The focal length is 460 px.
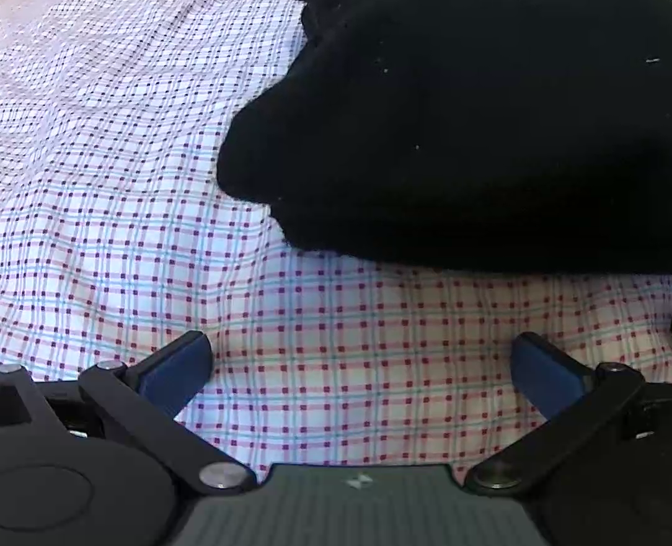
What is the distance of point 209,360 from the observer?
0.144 meters

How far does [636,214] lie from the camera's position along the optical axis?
0.448 feet

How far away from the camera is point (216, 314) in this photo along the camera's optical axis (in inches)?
6.40

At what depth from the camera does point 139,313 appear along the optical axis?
0.165 m

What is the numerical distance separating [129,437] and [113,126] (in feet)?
0.604

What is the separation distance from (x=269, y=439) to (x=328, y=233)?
0.070m

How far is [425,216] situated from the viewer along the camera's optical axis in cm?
14.6

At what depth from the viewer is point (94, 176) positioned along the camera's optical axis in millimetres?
188

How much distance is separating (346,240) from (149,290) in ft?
0.252

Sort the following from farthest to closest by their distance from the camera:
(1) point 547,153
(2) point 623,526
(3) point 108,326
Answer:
(3) point 108,326 → (1) point 547,153 → (2) point 623,526

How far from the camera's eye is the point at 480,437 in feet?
0.446

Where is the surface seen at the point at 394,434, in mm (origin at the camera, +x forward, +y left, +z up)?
(138, -18, -50)

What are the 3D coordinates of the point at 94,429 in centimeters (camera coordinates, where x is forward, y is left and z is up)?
(9.1, 5.4, -3.6)

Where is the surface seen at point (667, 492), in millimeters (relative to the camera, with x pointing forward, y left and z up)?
(50, -47, -33)

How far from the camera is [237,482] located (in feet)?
0.209

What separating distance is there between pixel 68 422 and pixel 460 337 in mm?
119

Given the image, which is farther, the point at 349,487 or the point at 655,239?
the point at 655,239

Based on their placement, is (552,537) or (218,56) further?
(218,56)

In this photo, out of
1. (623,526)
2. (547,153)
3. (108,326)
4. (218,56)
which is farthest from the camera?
(218,56)

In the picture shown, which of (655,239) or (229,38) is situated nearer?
(655,239)

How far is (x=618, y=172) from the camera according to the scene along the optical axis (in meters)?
0.132

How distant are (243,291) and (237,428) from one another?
0.156 feet

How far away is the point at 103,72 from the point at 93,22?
0.130m
